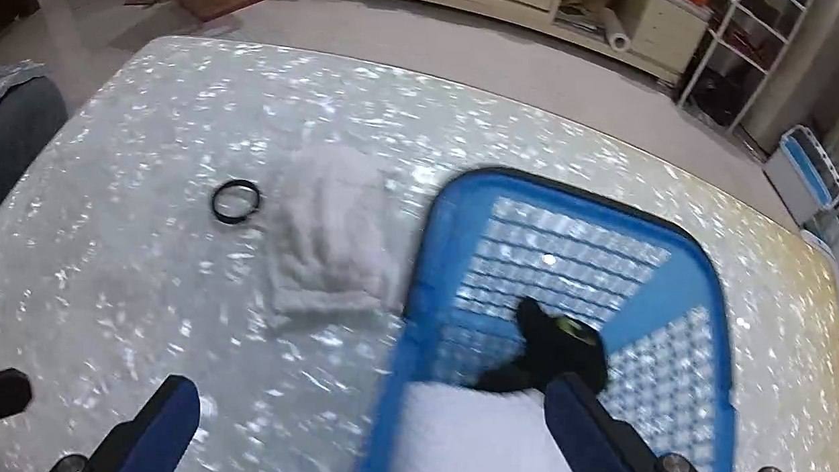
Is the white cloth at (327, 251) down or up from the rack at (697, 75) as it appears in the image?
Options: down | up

down

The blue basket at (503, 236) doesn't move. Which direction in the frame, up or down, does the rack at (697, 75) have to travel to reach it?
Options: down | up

down

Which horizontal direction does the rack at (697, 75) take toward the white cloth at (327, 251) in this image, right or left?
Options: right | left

left

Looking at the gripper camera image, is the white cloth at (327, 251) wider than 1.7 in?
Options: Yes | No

Yes

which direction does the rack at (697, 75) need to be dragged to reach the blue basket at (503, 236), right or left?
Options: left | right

left

